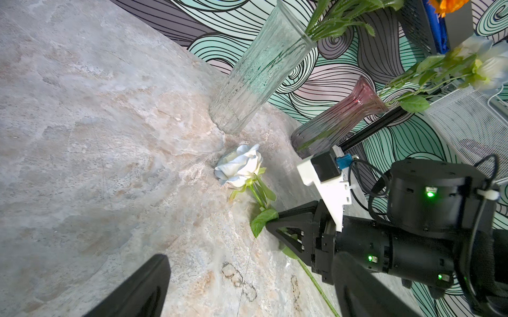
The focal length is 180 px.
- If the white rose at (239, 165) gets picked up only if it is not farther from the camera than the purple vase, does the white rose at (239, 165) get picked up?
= yes
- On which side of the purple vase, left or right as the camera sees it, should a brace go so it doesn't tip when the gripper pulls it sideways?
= left
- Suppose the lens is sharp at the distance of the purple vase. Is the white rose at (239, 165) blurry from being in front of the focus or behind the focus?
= in front of the focus
